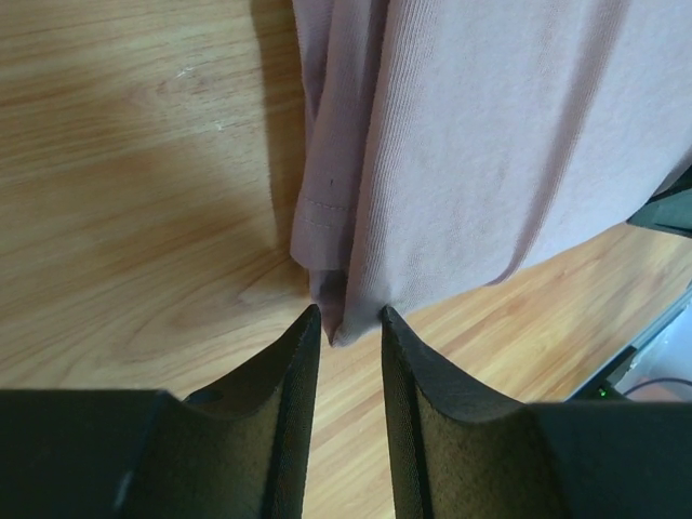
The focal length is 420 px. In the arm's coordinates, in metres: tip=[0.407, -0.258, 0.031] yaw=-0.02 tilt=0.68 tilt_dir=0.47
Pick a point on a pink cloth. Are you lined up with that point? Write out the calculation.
Pink cloth: pixel (487, 134)
Where the gripper would land if lowered straight down: (345, 316)
Offset right in the picture ≈ 0.061 m
Offset up in the picture ≈ 0.055 m
Picture right, in the arm's axes = (cos(yaw), sin(yaw)) = (cos(-0.02), sin(-0.02)) = (1.000, -0.020)
Picture up, in the arm's axes = (-sin(yaw), cos(yaw)) = (0.020, 1.000)
Move = offset right × picture right + offset up × picture up = 0.061 × (1.000, -0.020) + 0.055 × (0.020, 1.000) = (0.062, 0.054) m
New position = tip + move = (0.407, -0.258) + (0.062, 0.054) = (0.469, -0.204) m
Length of the move = √(0.062² + 0.054²) = 0.082 m
Lined up (within 0.02 m)? 0.082 ≥ 0.02, so no
